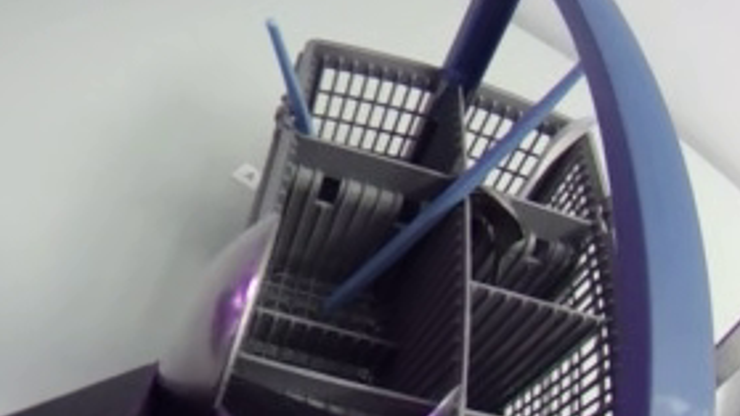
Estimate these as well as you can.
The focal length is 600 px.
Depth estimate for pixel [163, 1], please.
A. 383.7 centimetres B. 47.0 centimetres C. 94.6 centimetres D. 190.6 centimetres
B
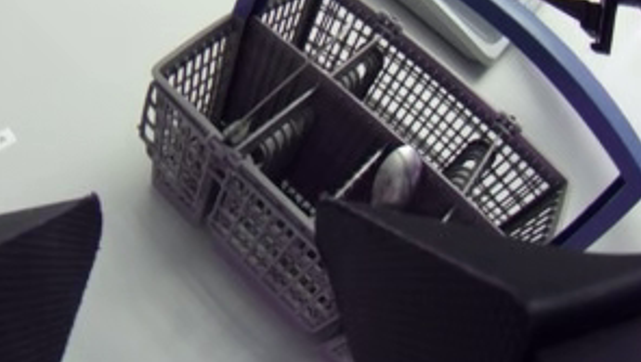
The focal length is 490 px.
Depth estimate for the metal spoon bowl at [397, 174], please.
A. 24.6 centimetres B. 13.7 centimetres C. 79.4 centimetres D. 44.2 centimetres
A
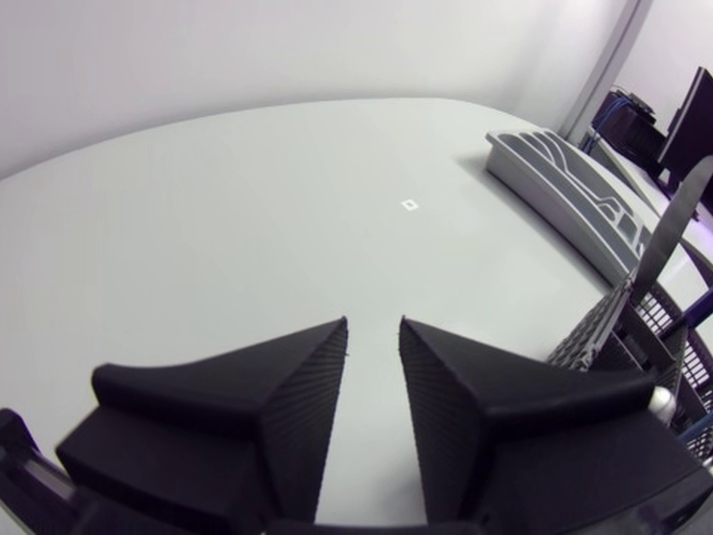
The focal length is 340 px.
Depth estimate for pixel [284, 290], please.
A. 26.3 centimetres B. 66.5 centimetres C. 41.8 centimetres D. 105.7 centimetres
A
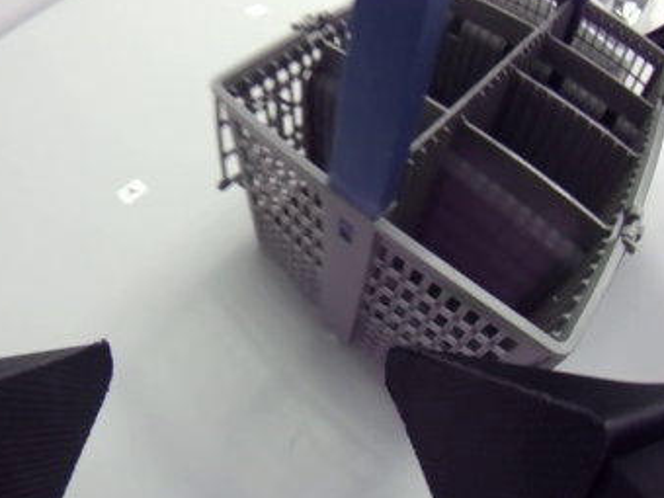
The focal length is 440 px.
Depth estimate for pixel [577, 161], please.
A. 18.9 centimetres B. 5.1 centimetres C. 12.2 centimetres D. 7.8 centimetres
A
